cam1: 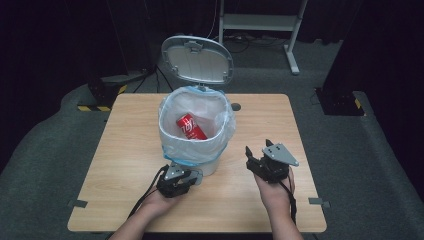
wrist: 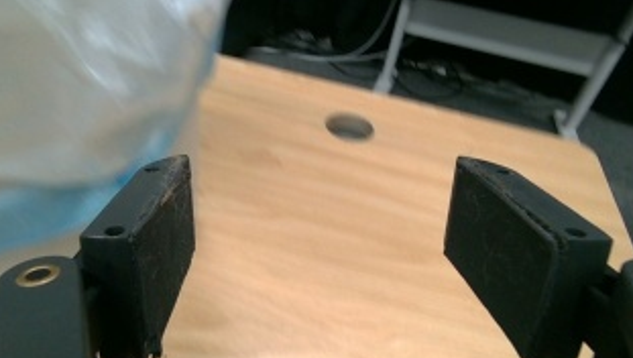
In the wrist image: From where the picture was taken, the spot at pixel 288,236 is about 327 millimeters away.
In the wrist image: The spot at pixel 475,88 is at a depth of 1989 millimeters.
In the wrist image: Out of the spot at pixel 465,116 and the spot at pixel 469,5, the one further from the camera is the spot at pixel 469,5.
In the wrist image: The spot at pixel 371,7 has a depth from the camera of 1855 millimeters.
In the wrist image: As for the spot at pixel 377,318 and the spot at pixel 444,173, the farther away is the spot at pixel 444,173.
